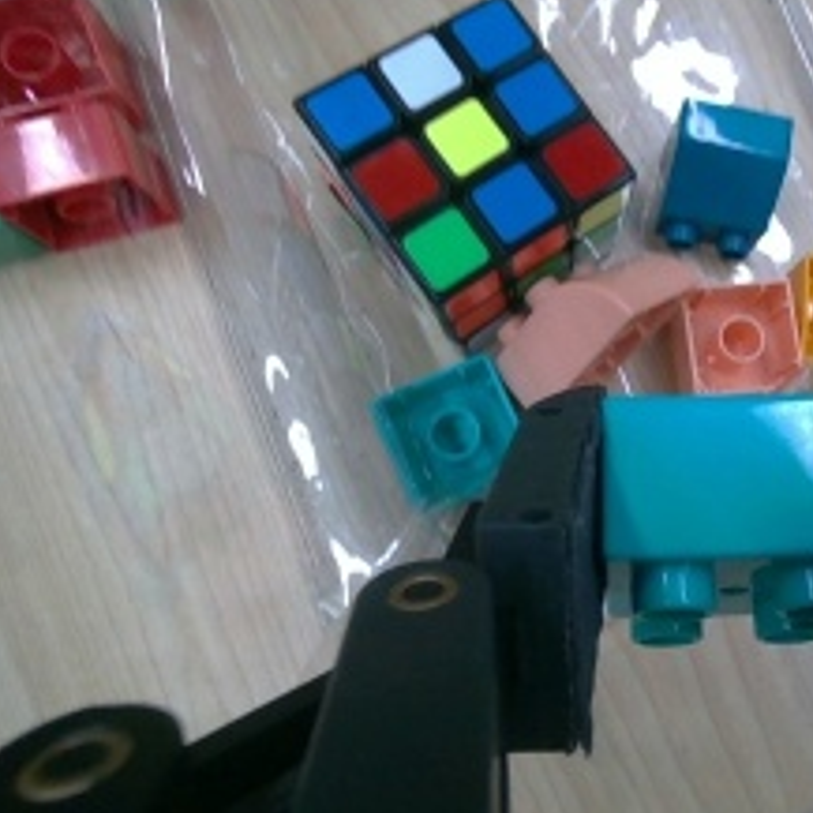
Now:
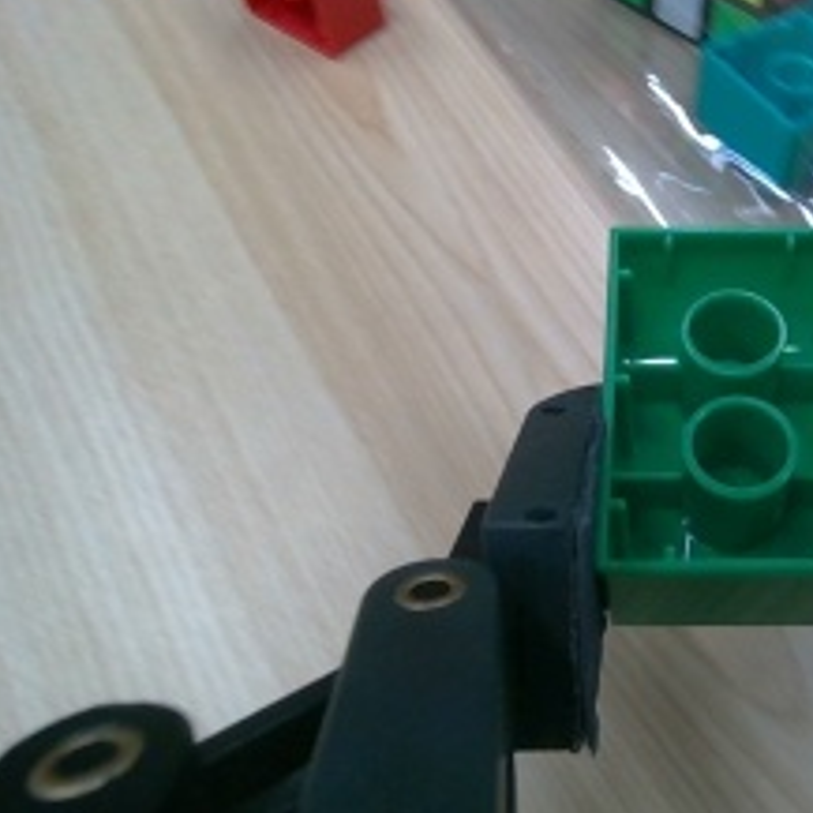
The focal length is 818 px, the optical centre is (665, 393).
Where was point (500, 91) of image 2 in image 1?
[213, 338]
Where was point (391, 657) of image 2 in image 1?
on the gripper
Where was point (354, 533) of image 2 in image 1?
hidden
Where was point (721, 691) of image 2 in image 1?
out of view
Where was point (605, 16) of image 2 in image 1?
[338, 244]
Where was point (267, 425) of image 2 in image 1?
out of view
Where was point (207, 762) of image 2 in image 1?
on the gripper
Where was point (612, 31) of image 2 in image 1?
[341, 266]
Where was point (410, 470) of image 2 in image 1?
hidden
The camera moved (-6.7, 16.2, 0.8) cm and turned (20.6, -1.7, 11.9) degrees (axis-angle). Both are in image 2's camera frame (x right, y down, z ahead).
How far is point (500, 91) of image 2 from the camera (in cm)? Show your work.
In image 1: (213, 338)
Lens distortion: small
With the camera's turn undone = (213, 338) rotated by (-20.6, 1.7, -11.9) degrees = (247, 735)
Shift in y = 735 - 91 = 644 px
Pixels from centre = 735 - 393 = 342 px
Depth = (focal length × move down - pixels from centre × move ahead) / shift = (818 × 16.2 - 342 × 0.8) / 644 = (13251.6 - 273.6) / 644 = 12978 / 644 = 20.2 cm
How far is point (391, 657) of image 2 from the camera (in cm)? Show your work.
In image 1: it moves with the camera, so can't triangulate
Estimated depth ≈ 5.9 cm
